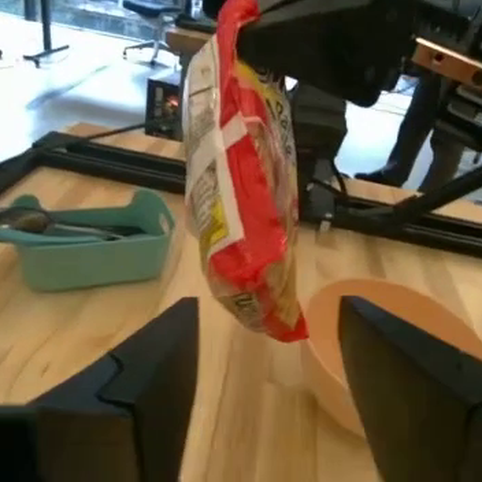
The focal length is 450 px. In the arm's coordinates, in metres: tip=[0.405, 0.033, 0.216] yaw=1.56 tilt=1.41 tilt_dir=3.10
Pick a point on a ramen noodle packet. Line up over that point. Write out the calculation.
Ramen noodle packet: at (240, 195)
Going straight down, the gripper lands: below the picture
Gap right in the picture ≈ -0.010 m
Gap up in the picture ≈ 0.042 m
Picture right, in the arm's axes = (cos(yaw), sin(yaw)) = (cos(1.56), sin(1.56)) = (0.011, 1.000)
Picture up, in the arm's axes = (-sin(yaw), cos(yaw)) = (-1.000, 0.011)
Move = gap right × picture right + gap up × picture up = -0.010 × (0.011, 1.000) + 0.042 × (-1.000, 0.011) = (-0.042, -0.010) m
Goal = tip + move = (0.405, 0.033) + (-0.042, -0.010) = (0.363, 0.023) m
Length of the move = √((-0.042)² + (-0.010)²) = 0.043 m
Lined up already (within 0.02 m)? 0.043 ≥ 0.02, so no
